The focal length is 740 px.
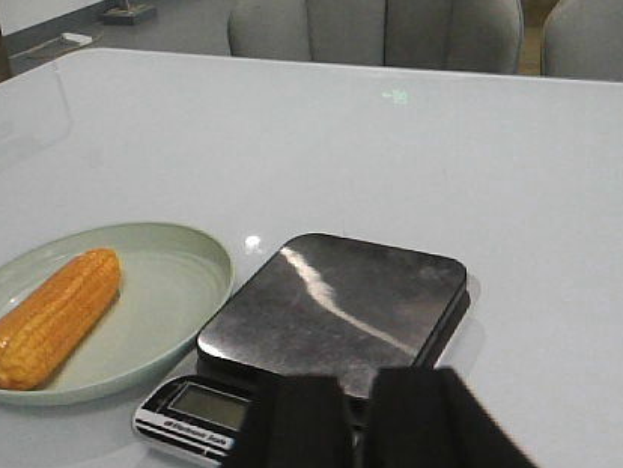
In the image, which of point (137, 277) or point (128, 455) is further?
point (137, 277)

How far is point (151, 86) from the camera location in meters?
1.00

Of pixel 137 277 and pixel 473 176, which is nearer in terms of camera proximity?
pixel 137 277

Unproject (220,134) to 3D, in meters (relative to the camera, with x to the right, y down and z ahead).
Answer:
(-0.101, -0.111, 0.828)

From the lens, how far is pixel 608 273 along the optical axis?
52.1 centimetres

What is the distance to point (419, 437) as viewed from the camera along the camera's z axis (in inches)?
3.80

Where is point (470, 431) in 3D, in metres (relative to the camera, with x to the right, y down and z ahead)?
(0.020, 0.025, 0.094)

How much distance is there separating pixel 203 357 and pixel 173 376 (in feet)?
0.07

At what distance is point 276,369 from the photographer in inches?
16.52

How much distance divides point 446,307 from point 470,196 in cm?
21.5

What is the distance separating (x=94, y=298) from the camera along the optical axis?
1.705 feet

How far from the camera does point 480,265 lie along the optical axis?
0.55 metres

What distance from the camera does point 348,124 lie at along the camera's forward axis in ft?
2.66

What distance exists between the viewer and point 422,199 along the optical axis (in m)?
0.65

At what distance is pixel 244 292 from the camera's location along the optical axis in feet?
1.60

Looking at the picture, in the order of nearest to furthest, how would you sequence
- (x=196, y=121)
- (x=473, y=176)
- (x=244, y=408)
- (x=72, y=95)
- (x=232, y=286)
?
1. (x=244, y=408)
2. (x=232, y=286)
3. (x=473, y=176)
4. (x=196, y=121)
5. (x=72, y=95)

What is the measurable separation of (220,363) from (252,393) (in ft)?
0.09

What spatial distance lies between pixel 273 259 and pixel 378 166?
23.3 centimetres

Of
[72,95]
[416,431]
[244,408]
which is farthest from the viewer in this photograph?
[72,95]

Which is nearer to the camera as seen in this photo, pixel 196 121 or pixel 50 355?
pixel 50 355

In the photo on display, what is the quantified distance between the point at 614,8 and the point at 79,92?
74.2 centimetres

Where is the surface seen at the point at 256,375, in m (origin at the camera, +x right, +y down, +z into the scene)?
(-0.031, 0.081, 0.427)

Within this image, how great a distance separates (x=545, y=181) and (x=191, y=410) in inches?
15.07
